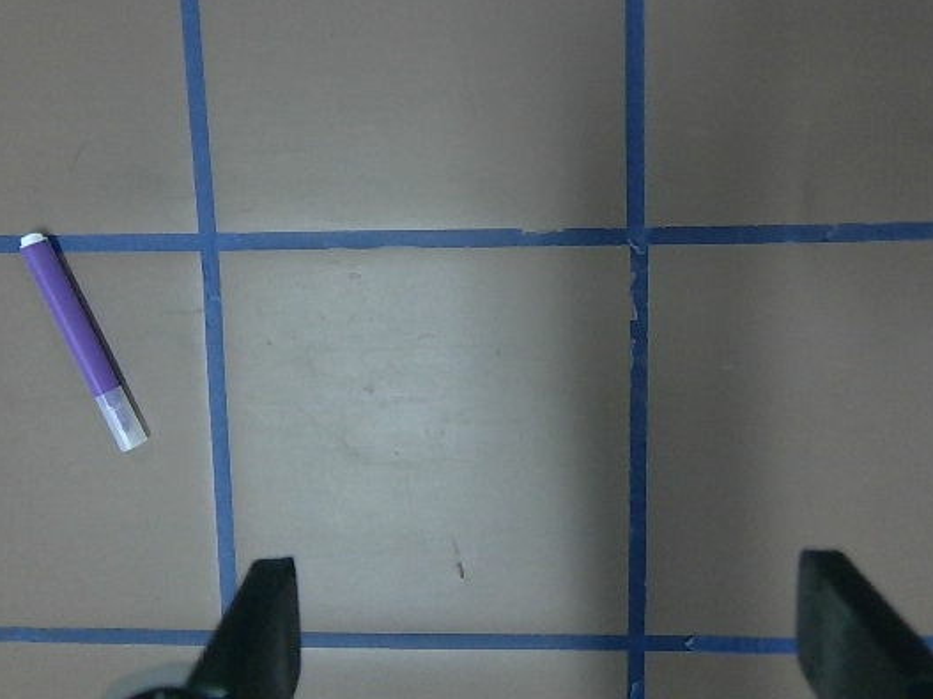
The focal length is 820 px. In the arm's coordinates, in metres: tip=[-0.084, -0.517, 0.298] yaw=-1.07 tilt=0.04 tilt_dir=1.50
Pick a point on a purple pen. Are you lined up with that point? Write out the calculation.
Purple pen: pixel (43, 264)
Going straight down, the gripper lands at: (523, 329)
Offset right in the image ≈ -0.270 m
Offset up in the image ≈ 0.043 m
Image right, in the arm's axes = (cos(yaw), sin(yaw)) = (cos(-1.07), sin(-1.07)) = (0.480, -0.877)
Image up, in the arm's axes = (-sin(yaw), cos(yaw)) = (0.877, 0.480)
Move = offset right × image right + offset up × image up = -0.270 × (0.480, -0.877) + 0.043 × (0.877, 0.480) = (-0.092, 0.257) m
Goal = tip + move = (-0.084, -0.517) + (-0.092, 0.257) = (-0.176, -0.260) m
Length of the move = √((-0.092)² + 0.257²) = 0.273 m
Lined up (within 0.02 m)? 0.273 ≥ 0.02, so no
